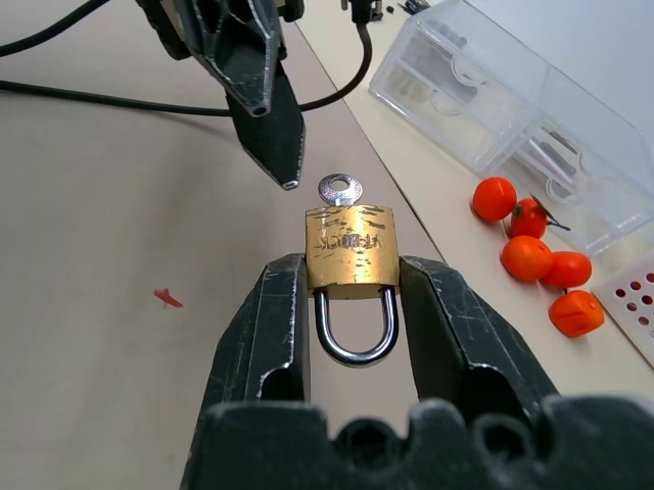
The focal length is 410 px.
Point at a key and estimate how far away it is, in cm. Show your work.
Location: (339, 190)
Edge pixels: (318, 189), (362, 189)
Size in the image = 362 − 318 = 44 px
Real size ≈ 1.3 cm
Depth = focal length × real size / size in the image = 410 × 1.3 / 44 = 12.1 cm
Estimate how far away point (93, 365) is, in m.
0.178
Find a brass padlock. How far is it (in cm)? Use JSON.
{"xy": [352, 249], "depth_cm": 10.4}
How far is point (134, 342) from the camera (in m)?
0.192
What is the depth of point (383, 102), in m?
0.457
